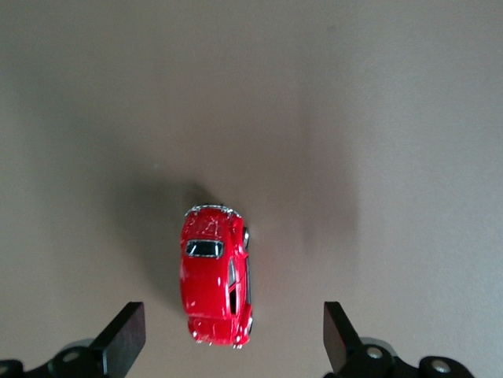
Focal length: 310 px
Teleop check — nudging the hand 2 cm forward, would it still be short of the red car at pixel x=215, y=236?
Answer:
yes
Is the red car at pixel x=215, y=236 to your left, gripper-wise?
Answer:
yes
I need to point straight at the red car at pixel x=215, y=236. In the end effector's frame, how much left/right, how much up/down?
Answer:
left: 1.4 cm, then up: 3.1 cm
